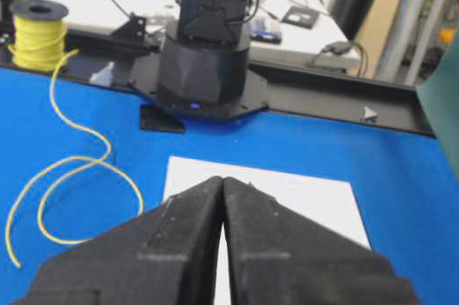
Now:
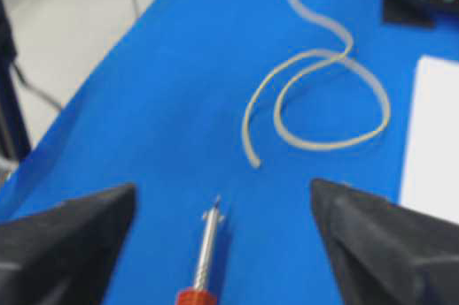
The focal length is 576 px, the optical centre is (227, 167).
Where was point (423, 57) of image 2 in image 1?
[174, 156]
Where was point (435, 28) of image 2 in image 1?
[184, 131]
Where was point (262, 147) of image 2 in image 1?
[23, 250]
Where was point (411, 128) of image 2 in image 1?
hidden
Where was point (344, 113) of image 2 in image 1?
[102, 211]
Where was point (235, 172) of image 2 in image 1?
out of view
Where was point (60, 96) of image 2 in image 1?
out of view
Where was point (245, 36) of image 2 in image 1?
[9, 147]
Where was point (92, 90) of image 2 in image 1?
out of view
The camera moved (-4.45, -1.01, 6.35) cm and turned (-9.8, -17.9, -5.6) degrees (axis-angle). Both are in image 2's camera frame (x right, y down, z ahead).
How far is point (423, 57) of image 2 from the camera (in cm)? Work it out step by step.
Match in image 1: (174, 156)
Lens distortion: small
Without the rotation = (174, 156) rotated by (9.8, 17.9, 5.6) degrees = (364, 58)
Disparity in x = 364 - 423 = -59 px
Pixels from centre = 364 - 227 = 137 px
Depth = (focal length × move right - pixels from centre × move ahead) / disparity = (576 × (-4.45) - 137 × 6.35) / (-59) = (-2563.2 - 869.95) / (-59) = -3433.15 / (-59) = 58.2 cm
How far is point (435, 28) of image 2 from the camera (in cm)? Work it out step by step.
Match in image 1: (184, 131)
Lens distortion: small
Without the rotation = (184, 131) rotated by (9.8, 17.9, 5.6) degrees = (377, 32)
Disparity in x = 377 - 435 = -58 px
Pixels from centre = 377 - 227 = 150 px
Depth = (focal length × move right - pixels from centre × move ahead) / disparity = (576 × (-4.45) - 150 × 6.35) / (-58) = (-2563.2 - 952.5) / (-58) = -3515.7 / (-58) = 60.6 cm
